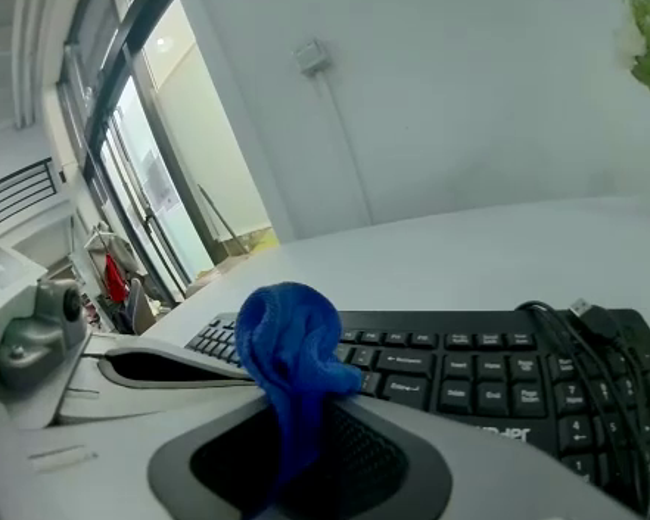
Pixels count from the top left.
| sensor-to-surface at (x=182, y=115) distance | 115 centimeters |
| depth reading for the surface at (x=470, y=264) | 26 centimeters |
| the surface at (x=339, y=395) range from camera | 9 centimeters |
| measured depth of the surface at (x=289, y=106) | 61 centimeters |
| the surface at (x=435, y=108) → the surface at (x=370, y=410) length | 64 centimeters |
